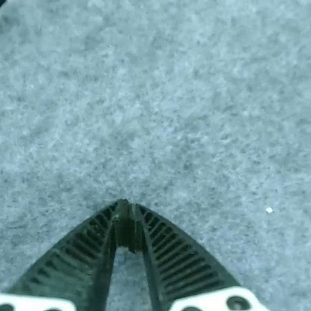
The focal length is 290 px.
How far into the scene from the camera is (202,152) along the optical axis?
0.123 meters

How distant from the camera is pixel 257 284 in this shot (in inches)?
4.80

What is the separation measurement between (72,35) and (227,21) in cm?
6.9

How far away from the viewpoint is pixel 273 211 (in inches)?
4.85

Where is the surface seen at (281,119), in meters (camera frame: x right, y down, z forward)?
(0.053, -0.015, 0.124)

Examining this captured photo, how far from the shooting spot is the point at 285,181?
0.124 meters

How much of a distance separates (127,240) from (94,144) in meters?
0.043

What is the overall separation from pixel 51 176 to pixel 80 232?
0.121 ft

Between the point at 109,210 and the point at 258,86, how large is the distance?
0.263ft

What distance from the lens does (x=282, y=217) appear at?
0.123 metres

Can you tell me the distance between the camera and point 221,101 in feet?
0.406

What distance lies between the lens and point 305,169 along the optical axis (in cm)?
12.4

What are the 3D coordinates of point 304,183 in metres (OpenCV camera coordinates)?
(0.063, 0.012, 0.124)

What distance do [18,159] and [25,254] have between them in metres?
0.041

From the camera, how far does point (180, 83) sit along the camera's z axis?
0.125m

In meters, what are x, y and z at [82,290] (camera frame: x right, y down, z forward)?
(-0.020, 0.037, 0.079)

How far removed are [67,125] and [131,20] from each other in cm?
5.5

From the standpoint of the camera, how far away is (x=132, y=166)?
0.124 m
